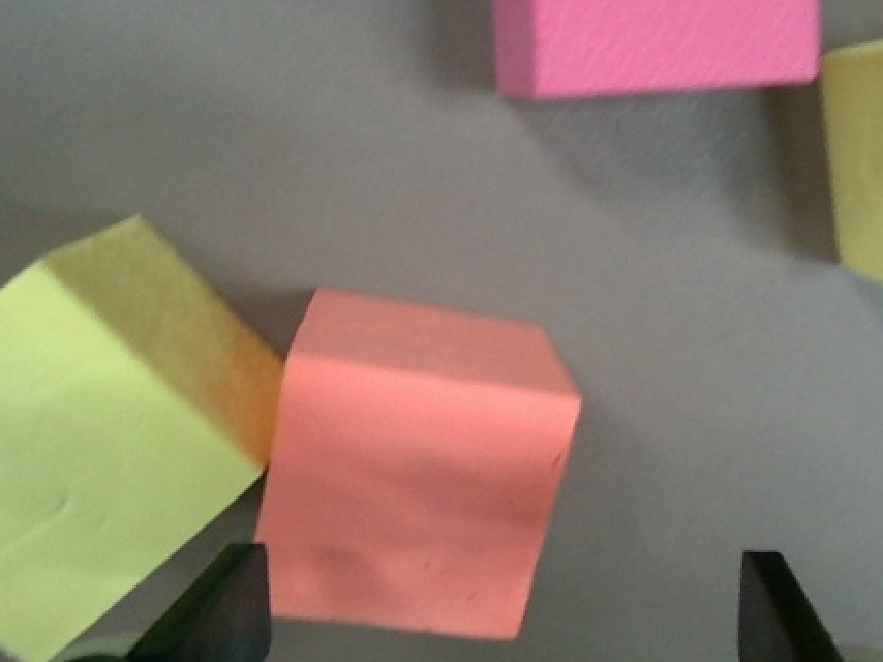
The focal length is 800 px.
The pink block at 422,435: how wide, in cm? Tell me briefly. The pink block at 422,435 is roughly 5.9 cm across.
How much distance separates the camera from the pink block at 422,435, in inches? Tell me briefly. The pink block at 422,435 lies at roughly 6.5 in from the camera.
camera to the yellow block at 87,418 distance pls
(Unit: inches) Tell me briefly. Relative to the camera, the yellow block at 87,418 sits at a depth of 5.9 in.
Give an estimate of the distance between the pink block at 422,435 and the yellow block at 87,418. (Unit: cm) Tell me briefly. Between the pink block at 422,435 and the yellow block at 87,418, the distance is 6.3 cm.
